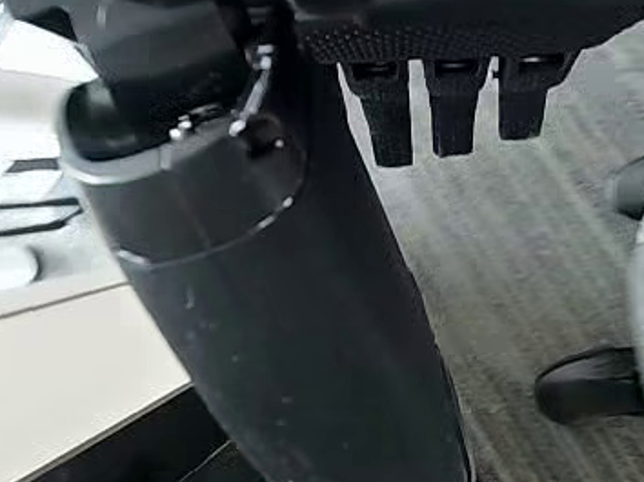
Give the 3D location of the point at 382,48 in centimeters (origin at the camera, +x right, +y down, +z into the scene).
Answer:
(0.7, -2.3, 6.4)

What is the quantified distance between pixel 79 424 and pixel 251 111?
0.395 meters

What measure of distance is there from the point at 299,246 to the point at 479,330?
0.576 m

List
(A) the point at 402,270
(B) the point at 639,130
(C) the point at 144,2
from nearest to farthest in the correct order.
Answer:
(C) the point at 144,2 < (A) the point at 402,270 < (B) the point at 639,130

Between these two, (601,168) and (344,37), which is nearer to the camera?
(344,37)

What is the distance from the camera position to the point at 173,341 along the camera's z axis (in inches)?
2.94

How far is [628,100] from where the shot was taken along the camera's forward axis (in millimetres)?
514

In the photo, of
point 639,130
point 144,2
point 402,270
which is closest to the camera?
point 144,2

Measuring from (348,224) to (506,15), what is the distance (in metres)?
0.032

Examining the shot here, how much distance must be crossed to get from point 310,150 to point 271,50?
0.040ft

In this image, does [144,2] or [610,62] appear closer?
[144,2]

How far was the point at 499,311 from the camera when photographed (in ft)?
1.947

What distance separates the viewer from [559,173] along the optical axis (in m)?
0.550

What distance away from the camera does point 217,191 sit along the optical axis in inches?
2.33

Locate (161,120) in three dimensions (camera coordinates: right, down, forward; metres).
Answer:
(-0.018, -0.014, 0.063)

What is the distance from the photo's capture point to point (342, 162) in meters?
0.072

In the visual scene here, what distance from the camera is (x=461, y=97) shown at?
120mm

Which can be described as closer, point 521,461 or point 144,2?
point 144,2

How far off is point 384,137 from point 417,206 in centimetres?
48.9

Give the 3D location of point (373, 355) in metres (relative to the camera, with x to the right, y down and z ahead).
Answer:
(0.008, 0.016, 0.079)

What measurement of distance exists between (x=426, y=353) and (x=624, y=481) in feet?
1.981

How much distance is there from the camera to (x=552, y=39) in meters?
0.064

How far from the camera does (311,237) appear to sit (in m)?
0.066
